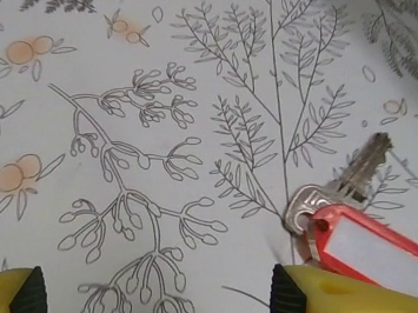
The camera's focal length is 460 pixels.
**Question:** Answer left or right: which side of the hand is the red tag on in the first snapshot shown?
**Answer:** Right.

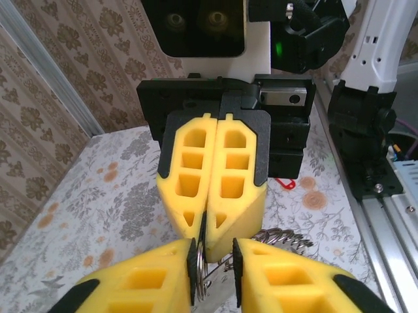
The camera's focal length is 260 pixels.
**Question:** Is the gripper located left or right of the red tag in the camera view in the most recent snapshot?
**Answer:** Left.

